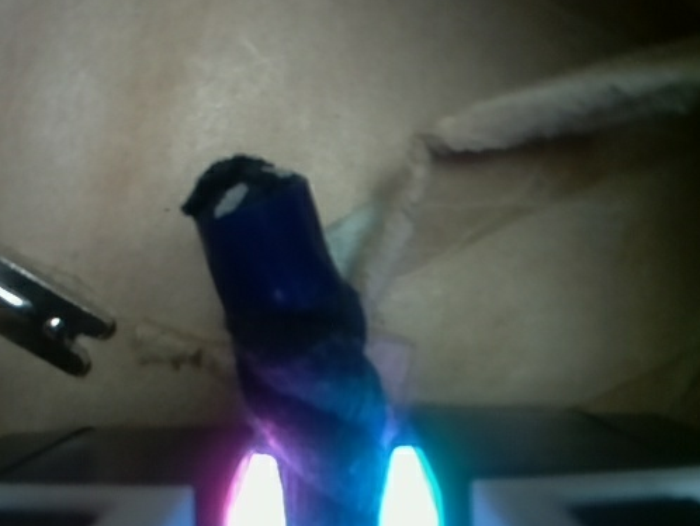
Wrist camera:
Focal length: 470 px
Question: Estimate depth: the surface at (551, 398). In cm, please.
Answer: 6.9

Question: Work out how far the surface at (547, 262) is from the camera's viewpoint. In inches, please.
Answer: 2.7

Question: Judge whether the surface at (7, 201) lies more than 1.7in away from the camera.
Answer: Yes

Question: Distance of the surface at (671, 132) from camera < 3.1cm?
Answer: No

